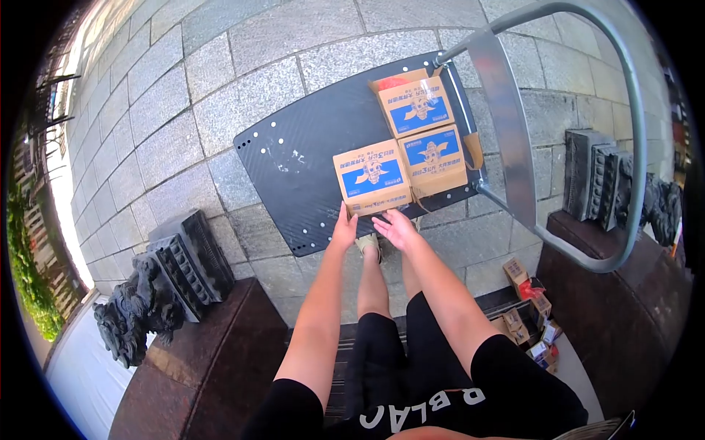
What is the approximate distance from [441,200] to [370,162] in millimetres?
331

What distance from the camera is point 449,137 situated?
628 millimetres

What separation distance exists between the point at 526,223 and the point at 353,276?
3.034 feet

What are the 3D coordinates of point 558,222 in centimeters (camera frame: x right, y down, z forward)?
(122.0, 3.7, 94.7)

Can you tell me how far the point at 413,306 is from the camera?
25.62 inches

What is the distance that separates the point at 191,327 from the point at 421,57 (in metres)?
1.628

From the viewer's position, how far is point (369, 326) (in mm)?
632

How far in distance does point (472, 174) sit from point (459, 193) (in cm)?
9.4

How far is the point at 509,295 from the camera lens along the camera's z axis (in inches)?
45.98

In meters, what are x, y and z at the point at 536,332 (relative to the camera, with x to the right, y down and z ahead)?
(1.289, 0.823, 1.051)

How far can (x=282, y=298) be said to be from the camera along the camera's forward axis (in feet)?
4.293

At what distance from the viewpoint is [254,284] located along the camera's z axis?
1.207m

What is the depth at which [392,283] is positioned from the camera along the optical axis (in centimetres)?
122.3

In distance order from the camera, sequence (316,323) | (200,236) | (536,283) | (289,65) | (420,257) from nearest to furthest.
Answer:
(316,323)
(420,257)
(289,65)
(200,236)
(536,283)

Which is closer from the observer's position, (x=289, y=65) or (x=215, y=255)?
(x=289, y=65)

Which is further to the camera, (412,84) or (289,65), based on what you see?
(289,65)

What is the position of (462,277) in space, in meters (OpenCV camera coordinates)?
(0.652, 0.372, 1.226)

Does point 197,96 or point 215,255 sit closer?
point 197,96

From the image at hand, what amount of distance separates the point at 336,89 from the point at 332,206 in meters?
0.424

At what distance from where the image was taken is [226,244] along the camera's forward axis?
1.156m

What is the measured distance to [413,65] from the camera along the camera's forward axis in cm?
63.0

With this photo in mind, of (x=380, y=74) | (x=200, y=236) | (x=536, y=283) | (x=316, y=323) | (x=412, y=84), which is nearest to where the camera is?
(x=316, y=323)

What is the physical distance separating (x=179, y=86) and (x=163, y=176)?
52.7 cm
